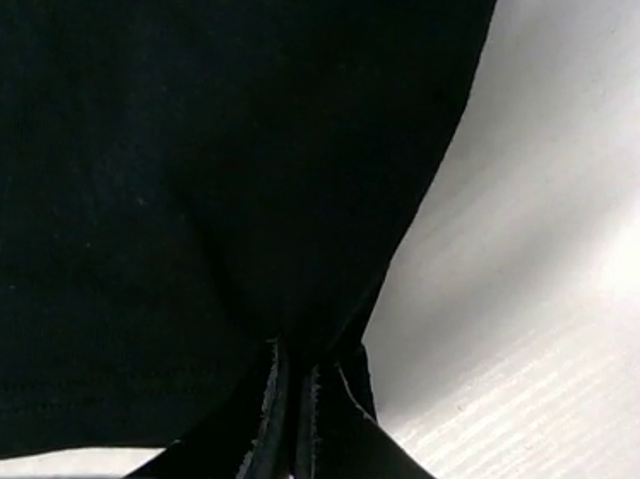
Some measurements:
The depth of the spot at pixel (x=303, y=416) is 99 mm.
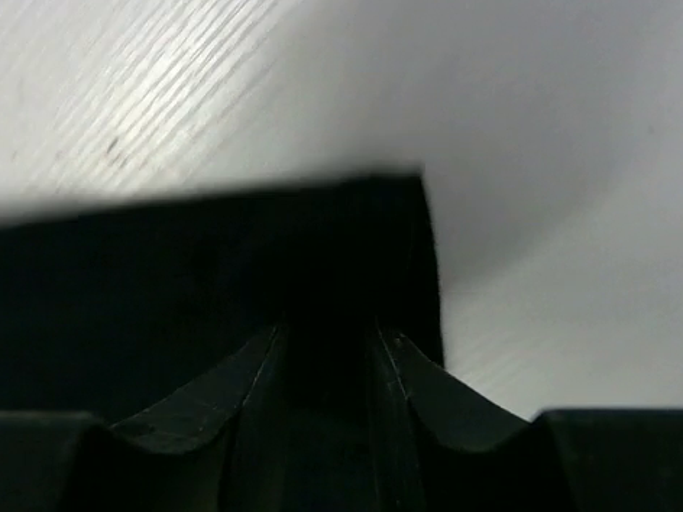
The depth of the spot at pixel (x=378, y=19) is 118 mm.
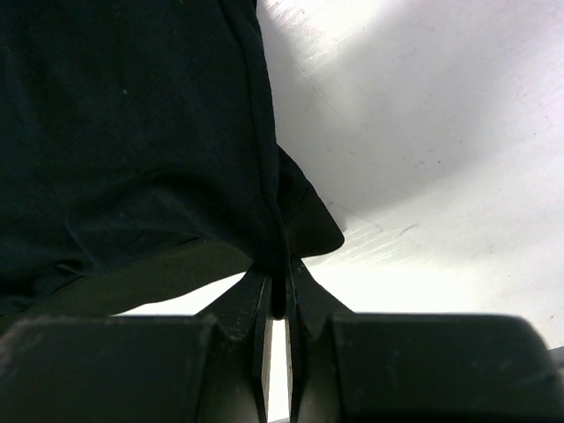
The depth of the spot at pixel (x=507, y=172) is 134 mm.
